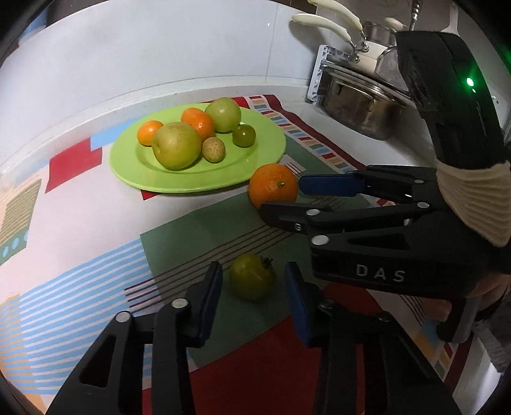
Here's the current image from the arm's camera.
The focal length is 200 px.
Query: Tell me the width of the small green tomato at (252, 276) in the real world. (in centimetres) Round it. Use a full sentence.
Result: The width of the small green tomato at (252, 276) is 3 cm.
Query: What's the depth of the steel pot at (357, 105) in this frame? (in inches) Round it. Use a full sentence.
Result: Along the camera's viewing axis, the steel pot at (357, 105) is 12 in out.
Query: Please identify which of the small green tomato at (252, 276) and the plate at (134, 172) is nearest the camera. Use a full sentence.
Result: Of the plate at (134, 172) and the small green tomato at (252, 276), the one nearer the lens is the small green tomato.
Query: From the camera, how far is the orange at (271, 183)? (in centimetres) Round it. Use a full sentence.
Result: The orange at (271, 183) sits 15 cm from the camera.
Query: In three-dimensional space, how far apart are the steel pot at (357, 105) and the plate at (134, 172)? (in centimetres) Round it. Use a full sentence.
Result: The estimated distance from the plate at (134, 172) to the steel pot at (357, 105) is 41 cm.
